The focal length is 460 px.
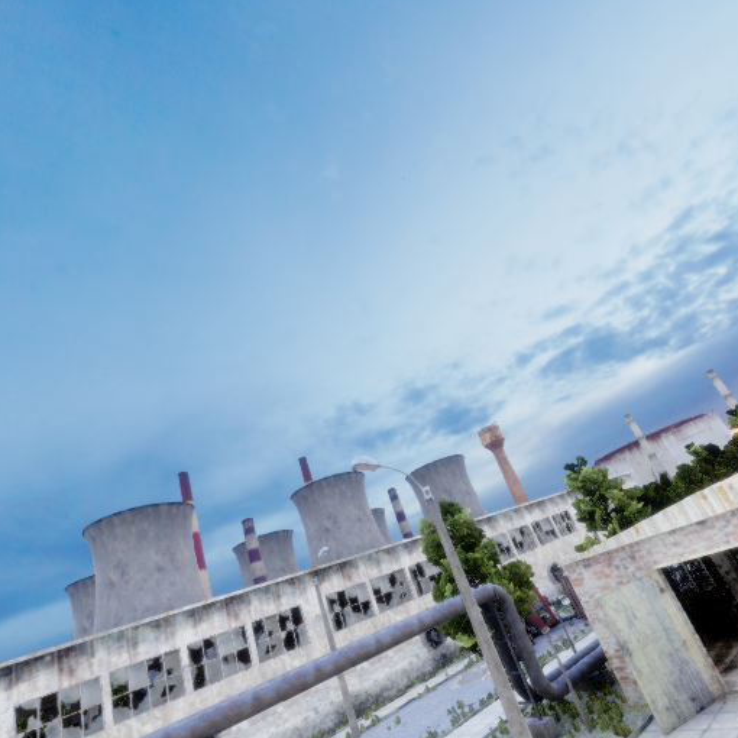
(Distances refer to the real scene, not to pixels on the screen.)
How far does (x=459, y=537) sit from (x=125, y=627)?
2056cm

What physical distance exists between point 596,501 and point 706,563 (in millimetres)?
6917

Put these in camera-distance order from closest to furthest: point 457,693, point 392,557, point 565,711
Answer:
point 565,711 < point 457,693 < point 392,557

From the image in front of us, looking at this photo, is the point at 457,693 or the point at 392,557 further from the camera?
the point at 392,557

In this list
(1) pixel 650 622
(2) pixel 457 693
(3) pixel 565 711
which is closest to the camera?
(1) pixel 650 622

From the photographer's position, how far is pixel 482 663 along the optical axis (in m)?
32.1

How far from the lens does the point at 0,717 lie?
23.1m

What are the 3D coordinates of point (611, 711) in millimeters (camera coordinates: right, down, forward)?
(8797, 12470, 15960)

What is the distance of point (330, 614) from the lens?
33769 mm

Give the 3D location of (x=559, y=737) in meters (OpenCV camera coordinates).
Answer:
(6.80, 13.19, 15.75)

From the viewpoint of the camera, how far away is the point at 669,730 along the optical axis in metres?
12.9

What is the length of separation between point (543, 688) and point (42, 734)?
46.9 metres

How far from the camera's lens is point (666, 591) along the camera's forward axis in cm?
1501

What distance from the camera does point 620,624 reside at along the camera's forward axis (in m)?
14.2

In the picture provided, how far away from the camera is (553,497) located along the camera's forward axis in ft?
178

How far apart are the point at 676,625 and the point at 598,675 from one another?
6.14 m

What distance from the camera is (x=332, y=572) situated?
3547 centimetres

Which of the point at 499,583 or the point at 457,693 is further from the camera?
the point at 457,693

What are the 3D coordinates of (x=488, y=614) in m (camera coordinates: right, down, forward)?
(4.86, 10.00, 18.13)

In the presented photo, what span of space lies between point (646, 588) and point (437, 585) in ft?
27.7

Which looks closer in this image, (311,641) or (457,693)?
(457,693)

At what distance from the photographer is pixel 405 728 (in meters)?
24.1

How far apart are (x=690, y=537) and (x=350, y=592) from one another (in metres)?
43.9
